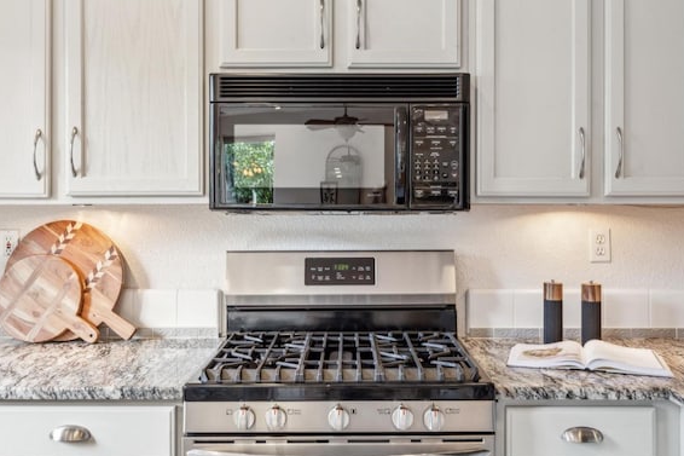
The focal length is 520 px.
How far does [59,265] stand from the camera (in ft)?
5.77

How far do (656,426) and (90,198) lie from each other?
65.7 inches

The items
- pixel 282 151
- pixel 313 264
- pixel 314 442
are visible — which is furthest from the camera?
pixel 313 264

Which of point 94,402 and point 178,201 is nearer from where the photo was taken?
point 94,402

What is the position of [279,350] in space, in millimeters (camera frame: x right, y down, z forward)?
(-190, 373, 1603)

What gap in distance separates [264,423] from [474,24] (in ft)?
4.16

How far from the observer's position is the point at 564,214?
187 centimetres

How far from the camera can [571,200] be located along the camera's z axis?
5.16ft

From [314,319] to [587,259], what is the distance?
1.00m

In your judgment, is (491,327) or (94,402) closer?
(94,402)

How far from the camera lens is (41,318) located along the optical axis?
1.75 m

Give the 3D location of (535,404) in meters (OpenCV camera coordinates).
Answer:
(0.48, 0.44, 1.30)

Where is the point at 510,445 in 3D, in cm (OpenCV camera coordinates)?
(41, 53, 129)

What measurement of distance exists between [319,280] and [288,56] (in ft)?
2.45

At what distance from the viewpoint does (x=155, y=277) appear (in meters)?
1.89

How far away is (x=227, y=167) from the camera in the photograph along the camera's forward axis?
59.7 inches

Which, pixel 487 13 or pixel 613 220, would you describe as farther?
pixel 613 220

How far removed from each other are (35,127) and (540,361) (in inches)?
63.5

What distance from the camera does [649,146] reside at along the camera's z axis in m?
1.55

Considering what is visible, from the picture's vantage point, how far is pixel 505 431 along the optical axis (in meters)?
1.29

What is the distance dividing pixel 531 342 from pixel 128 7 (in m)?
1.69

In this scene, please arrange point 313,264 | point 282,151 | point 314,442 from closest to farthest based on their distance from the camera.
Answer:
1. point 314,442
2. point 282,151
3. point 313,264

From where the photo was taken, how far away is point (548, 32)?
5.09 ft
